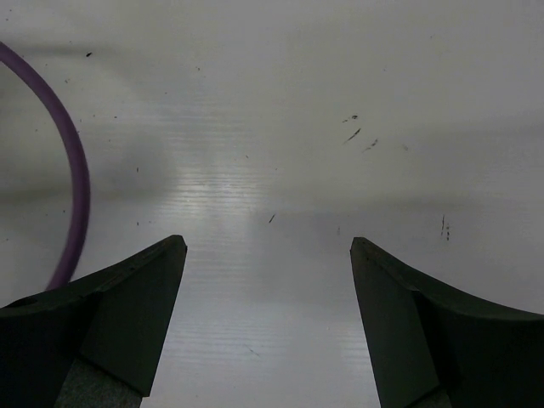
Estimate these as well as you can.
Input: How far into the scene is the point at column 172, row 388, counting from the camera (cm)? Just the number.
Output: 24.9
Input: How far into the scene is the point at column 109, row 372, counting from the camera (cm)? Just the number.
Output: 8.6
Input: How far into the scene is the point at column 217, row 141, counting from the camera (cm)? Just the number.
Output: 23.4
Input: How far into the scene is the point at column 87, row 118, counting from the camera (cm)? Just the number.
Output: 24.2
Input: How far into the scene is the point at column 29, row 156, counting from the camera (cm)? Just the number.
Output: 24.8
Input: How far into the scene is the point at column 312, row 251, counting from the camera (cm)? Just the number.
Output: 23.3
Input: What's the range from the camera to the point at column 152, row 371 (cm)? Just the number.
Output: 11.5
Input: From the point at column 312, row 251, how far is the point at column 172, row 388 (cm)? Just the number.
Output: 14.9
